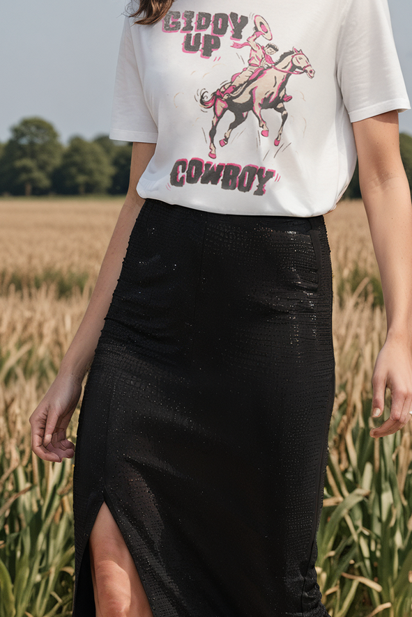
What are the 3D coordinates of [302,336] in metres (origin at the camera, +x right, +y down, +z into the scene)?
(0.17, 0.05, 2.01)

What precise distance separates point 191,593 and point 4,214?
159ft

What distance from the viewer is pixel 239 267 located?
1.97 meters

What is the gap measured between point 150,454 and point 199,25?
31.4 inches

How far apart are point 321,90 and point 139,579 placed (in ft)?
3.07

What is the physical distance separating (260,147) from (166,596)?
820mm

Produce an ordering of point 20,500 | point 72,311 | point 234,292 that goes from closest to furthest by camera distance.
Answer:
point 234,292 → point 20,500 → point 72,311

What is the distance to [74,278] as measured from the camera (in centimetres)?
1633

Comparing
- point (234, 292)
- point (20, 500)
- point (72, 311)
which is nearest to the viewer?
point (234, 292)

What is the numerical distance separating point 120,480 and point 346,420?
1970 mm

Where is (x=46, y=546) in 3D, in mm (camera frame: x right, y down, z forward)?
(-483, 720, 3351)

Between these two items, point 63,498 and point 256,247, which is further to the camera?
point 63,498

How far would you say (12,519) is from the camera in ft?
11.4

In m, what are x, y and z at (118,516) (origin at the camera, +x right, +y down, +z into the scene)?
(-0.15, 0.36, 1.94)

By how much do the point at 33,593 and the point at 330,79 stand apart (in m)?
1.96

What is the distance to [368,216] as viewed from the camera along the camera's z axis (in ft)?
7.21

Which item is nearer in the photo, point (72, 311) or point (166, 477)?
point (166, 477)

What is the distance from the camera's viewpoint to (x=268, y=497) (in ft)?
6.51

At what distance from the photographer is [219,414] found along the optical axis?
1967 millimetres

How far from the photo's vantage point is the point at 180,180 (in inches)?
79.7

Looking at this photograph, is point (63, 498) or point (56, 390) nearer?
point (56, 390)

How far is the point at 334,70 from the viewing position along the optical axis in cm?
206

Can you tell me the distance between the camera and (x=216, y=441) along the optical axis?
1969 millimetres
